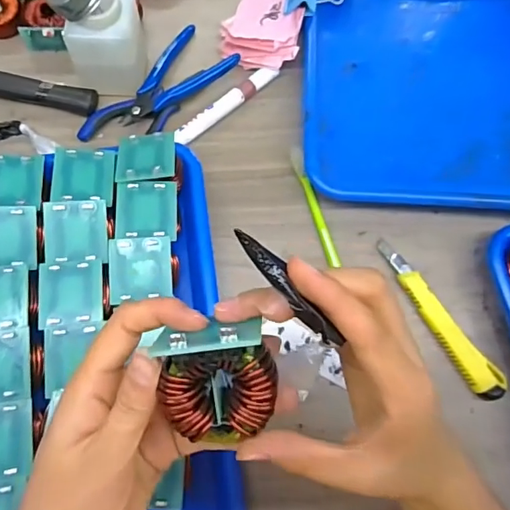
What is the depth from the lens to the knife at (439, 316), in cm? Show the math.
Edges: (376, 245), (502, 396)
Physical size across the line of sight ≈ 15.5 cm
Apparent size = √((502 - 376)² + (396 - 245)²) = 197 px
Focal length ≈ 480 px
Depth = focal length · physical size / apparent size = 480 · 15.5 / 197 = 37.8 cm
